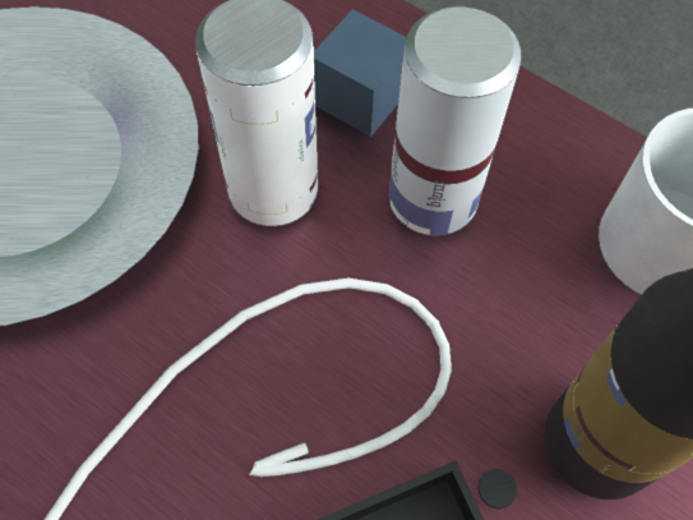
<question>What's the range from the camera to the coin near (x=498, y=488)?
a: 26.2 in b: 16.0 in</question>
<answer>b</answer>
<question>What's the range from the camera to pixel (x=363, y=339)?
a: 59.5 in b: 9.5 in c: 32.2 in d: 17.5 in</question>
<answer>d</answer>
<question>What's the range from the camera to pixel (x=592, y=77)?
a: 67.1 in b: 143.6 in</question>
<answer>a</answer>
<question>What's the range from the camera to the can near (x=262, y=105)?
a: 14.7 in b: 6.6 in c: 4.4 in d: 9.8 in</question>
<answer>a</answer>
